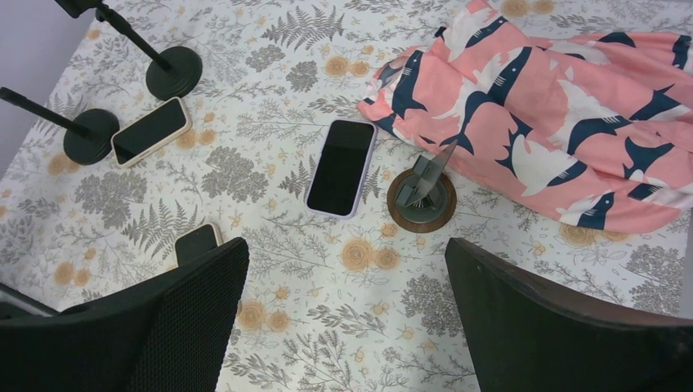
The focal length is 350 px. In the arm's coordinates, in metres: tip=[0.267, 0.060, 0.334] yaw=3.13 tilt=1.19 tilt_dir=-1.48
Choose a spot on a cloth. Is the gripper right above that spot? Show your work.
Cloth: pixel (556, 122)
Where the gripper would land: (410, 288)
Offset right in the image ≈ 0.188 m
Offset up in the image ≈ 0.186 m
Image right, in the arm's axes = (cos(yaw), sin(yaw)) = (cos(3.13), sin(3.13)) = (-1.000, 0.012)
Image up, in the arm's axes = (-sin(yaw), cos(yaw)) = (-0.012, -1.000)
Move = offset right · image right + offset up · image up = 0.188 · (-1.000, 0.012) + 0.186 · (-0.012, -1.000) = (-0.190, -0.184) m
Goal = tip + move = (0.267, 0.060) + (-0.190, -0.184) = (0.077, -0.124) m
Distance to move = √((-0.190)² + (-0.184)²) = 0.264 m
Lined up (within 0.02 m)? 0.264 ≥ 0.02, so no
